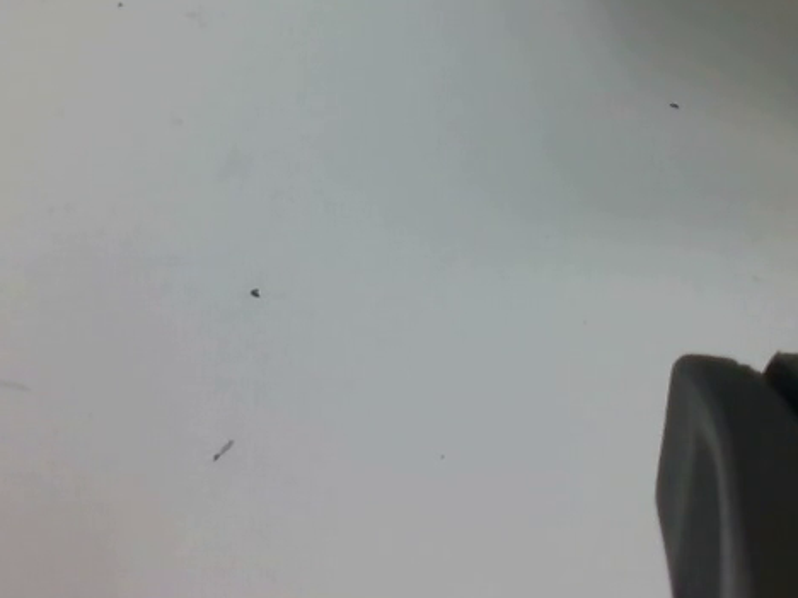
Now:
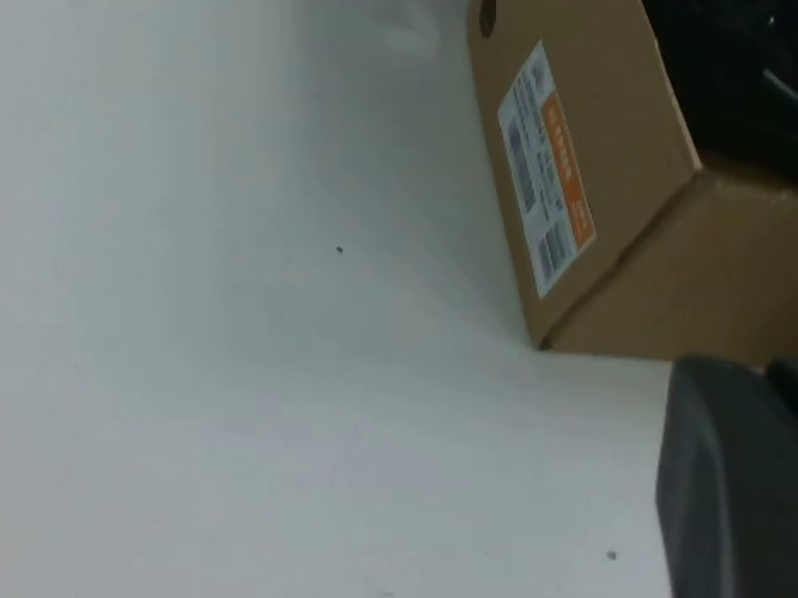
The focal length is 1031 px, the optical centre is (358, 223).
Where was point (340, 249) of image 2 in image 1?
[675, 106]
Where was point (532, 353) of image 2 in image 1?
out of view
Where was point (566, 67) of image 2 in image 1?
out of view
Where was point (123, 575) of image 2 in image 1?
[495, 429]
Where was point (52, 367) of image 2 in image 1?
[361, 226]
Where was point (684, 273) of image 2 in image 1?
out of view
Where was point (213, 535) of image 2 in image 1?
[601, 386]
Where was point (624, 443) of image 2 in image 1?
out of view
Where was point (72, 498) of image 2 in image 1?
[412, 351]
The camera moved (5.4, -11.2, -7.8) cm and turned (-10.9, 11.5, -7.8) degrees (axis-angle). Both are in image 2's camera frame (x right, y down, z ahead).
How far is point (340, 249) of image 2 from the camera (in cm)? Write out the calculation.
Same point in image 1: (675, 106)
Lens distortion: small
Corrected for the turn = (675, 106) rotated by (10.9, -11.5, 7.8) degrees = (492, -59)
Parallax in y = -59 - 249 = -308 px
Pixels from centre = -59 - 223 = -282 px
Depth = (focal length * move down - pixels from centre * move ahead) / parallax = (1031 * (-11.2) - (-282) * (-7.8)) / (-308) = (-11547.2 - 2199.6) / (-308) = -13746.8 / (-308) = 44.6 cm
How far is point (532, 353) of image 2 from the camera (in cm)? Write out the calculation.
Same point in image 1: out of view, so can't triangulate
Estimated depth ≈ 44.0 cm
